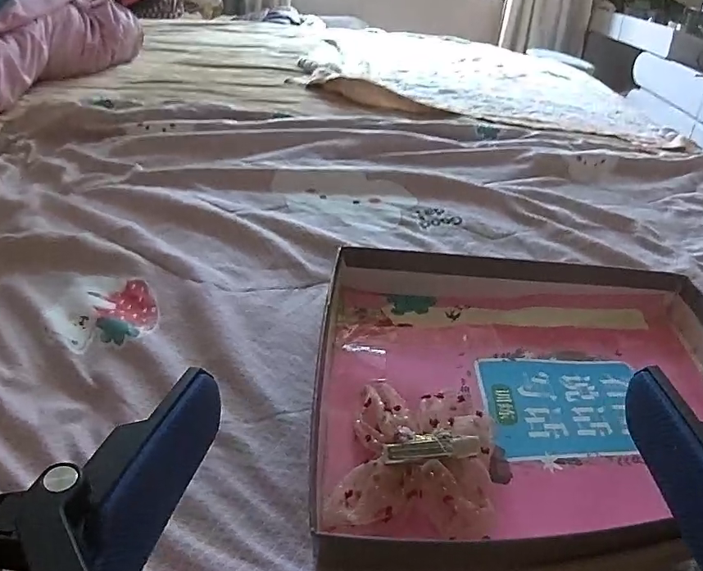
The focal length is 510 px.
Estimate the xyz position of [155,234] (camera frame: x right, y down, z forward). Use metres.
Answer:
(-0.175, -0.041, 0.423)

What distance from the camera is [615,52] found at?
7.210 feet

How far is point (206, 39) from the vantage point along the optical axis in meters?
1.266

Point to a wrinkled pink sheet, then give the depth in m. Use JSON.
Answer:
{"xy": [175, 224], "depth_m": 0.441}

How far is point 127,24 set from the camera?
95.2cm

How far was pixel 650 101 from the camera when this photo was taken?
187.2 centimetres

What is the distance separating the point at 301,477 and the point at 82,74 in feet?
3.291

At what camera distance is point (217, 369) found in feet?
1.002

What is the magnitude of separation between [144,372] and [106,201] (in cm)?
24.2

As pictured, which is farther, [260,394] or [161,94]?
[161,94]

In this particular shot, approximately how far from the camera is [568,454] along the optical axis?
267mm

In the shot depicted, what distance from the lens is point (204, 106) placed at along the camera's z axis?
0.657 m

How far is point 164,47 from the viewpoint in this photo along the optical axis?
115.4cm

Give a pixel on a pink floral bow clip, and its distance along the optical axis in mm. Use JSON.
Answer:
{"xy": [421, 465], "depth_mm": 234}

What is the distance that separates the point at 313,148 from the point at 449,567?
1.641ft

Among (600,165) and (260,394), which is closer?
(260,394)

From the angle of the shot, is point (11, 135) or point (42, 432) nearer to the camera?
point (42, 432)

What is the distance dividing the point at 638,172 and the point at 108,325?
0.703 metres

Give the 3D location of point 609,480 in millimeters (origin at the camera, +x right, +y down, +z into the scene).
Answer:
(145, 118, 251)

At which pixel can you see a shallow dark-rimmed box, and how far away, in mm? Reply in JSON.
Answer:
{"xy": [536, 274], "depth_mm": 379}
